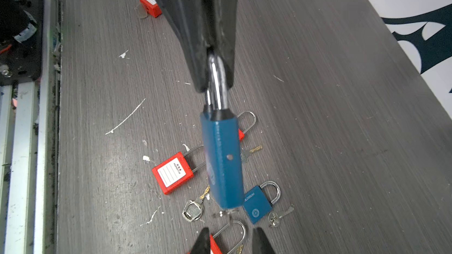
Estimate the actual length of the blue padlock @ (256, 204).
I'd say 2.5in.

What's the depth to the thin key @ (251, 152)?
The depth is 11.8in.

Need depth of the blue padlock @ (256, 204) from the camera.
Roughly 10.2in from the viewpoint.

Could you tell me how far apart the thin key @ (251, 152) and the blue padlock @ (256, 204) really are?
Straight line: 3.0in.

